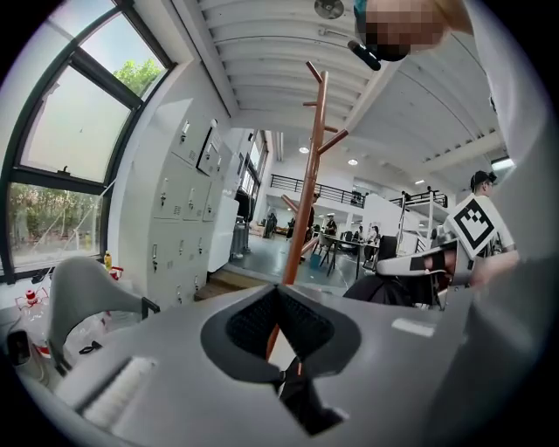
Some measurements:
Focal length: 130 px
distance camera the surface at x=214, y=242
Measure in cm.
Looks like 153.7 centimeters.
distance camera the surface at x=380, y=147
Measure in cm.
The depth is 176.2 centimeters.
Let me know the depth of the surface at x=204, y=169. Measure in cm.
105.7 centimeters, roughly.
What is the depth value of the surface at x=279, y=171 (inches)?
215.5 inches, roughly.
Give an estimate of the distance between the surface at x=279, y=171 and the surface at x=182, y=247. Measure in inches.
My estimate is 203.2 inches.
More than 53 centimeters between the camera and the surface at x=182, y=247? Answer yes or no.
yes
